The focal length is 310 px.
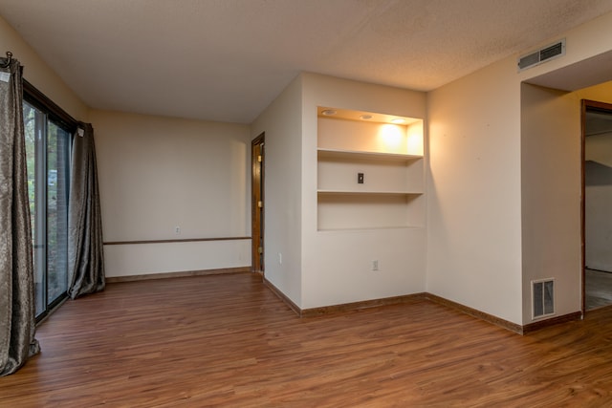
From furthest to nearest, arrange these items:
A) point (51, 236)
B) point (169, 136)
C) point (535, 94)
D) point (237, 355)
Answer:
point (169, 136) → point (51, 236) → point (535, 94) → point (237, 355)

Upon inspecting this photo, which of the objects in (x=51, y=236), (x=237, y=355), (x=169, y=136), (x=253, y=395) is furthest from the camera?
(x=169, y=136)

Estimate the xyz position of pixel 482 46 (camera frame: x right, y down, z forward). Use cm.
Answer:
(154, -137, 266)

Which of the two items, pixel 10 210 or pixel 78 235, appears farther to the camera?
pixel 78 235

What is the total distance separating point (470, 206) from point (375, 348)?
1806 millimetres

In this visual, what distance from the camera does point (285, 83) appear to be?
11.5ft

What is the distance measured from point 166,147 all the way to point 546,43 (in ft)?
15.9

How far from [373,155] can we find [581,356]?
254 cm

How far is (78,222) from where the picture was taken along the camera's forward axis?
12.5 feet

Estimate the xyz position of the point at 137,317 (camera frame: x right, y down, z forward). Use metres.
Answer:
(-1.75, 1.18, 3.16)

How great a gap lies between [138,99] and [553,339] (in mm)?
5233

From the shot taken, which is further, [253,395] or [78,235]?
[78,235]

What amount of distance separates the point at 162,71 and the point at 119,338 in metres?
2.59

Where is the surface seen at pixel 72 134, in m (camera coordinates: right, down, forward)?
(-2.97, -0.89, 3.89)

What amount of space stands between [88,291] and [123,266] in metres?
0.72

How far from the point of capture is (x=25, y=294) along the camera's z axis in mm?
2221

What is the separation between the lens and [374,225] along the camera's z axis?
151 inches

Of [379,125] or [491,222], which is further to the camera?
[379,125]

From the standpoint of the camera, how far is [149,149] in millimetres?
4809

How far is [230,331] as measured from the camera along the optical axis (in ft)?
9.32

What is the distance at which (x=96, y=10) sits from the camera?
84.9 inches

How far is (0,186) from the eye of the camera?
2076 millimetres

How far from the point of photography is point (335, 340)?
2.65 metres
